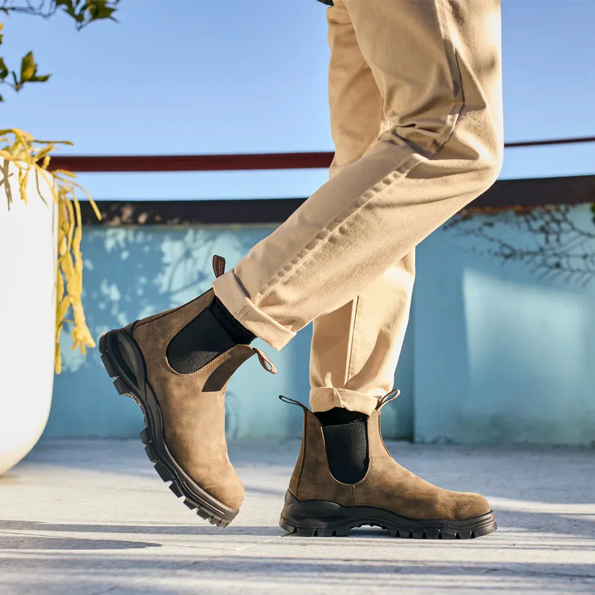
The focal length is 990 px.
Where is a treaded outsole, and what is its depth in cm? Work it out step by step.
Location: (374, 516)
Edge pixels: (280, 514), (495, 529)
Size in pixels = √((495 − 280)² + (529 − 514)²) = 216 px
Real size ≈ 31.6 cm
Depth = focal length × real size / size in pixels = 990 × 31.6 / 216 = 144.8 cm
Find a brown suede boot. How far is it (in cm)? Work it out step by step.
Location: (182, 405)
Edge pixels: (155, 315), (217, 524)
Size in pixels = √((217 − 155)² + (524 − 315)²) = 218 px
Real size ≈ 29.8 cm
Depth = focal length × real size / size in pixels = 990 × 29.8 / 218 = 135.3 cm
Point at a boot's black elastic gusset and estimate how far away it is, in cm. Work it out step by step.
Location: (206, 338)
Edge pixels: (169, 363), (235, 320)
Size in pixels = √((235 − 169)² + (363 − 320)²) = 79 px
Real size ≈ 10.8 cm
Depth = focal length × real size / size in pixels = 990 × 10.8 / 79 = 135.3 cm
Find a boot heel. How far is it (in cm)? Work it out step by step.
Location: (313, 517)
Edge pixels: (281, 511), (352, 525)
Size in pixels = √((352 − 281)² + (525 − 511)²) = 72 px
Real size ≈ 10.6 cm
Depth = focal length × real size / size in pixels = 990 × 10.6 / 72 = 145.8 cm
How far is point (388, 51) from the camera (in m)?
1.299
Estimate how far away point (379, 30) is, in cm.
129.9
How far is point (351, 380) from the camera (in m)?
1.512
